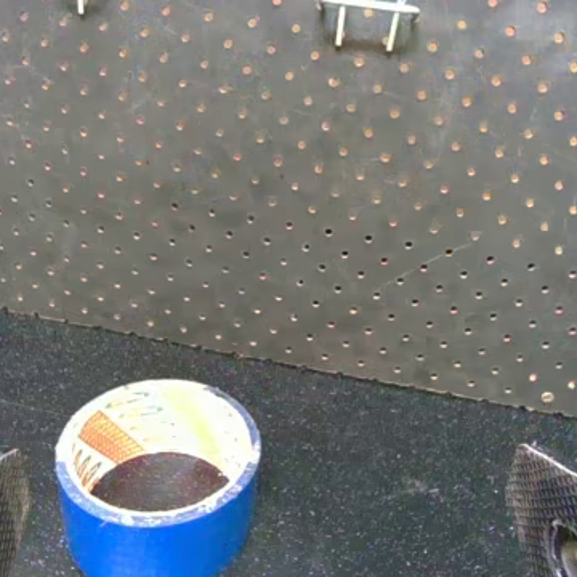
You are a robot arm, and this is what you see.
Operator: How should the TCP move, along its own three axes, to reach the blue tape roll at column 185, row 542?
1: left by 3.5 cm, then down by 11.2 cm, then forward by 6.3 cm
2: left by 3.5 cm, then up by 11.2 cm, then forward by 6.3 cm
3: right by 3.5 cm, then up by 11.2 cm, then forward by 6.3 cm
4: right by 3.5 cm, then down by 11.2 cm, then forward by 6.3 cm
Robot: 1
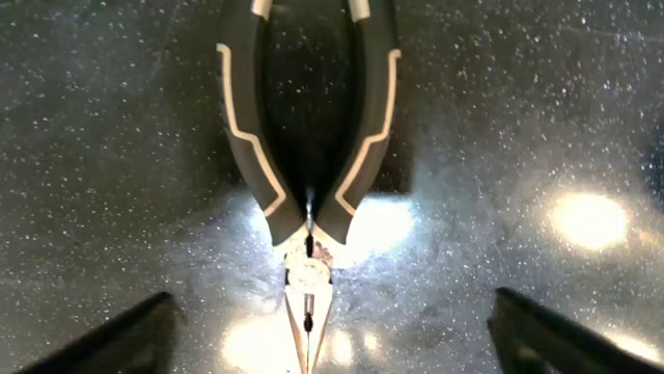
Operator: How should the TCP move, along its own three axes, to reach the pliers at column 309, row 233 in centimetres?
Robot: Left by 0.8 cm, then up by 0.5 cm, then forward by 3.2 cm
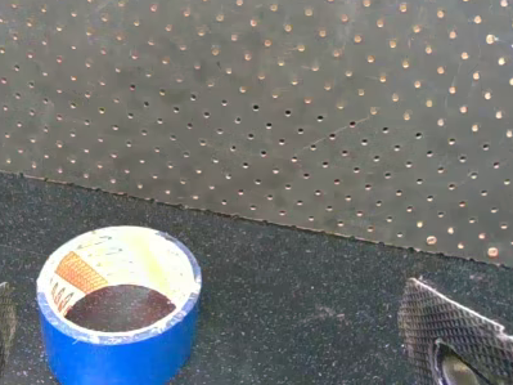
Operator: How should the TCP move, along its own three axes, to reach the blue tape at column 140, row 358?
1: left by 3.5 cm, then up by 11.4 cm, then forward by 6.3 cm
2: right by 3.5 cm, then up by 11.4 cm, then forward by 6.3 cm
3: left by 3.5 cm, then down by 11.4 cm, then forward by 6.3 cm
4: right by 3.5 cm, then down by 11.4 cm, then forward by 6.3 cm
Robot: 3
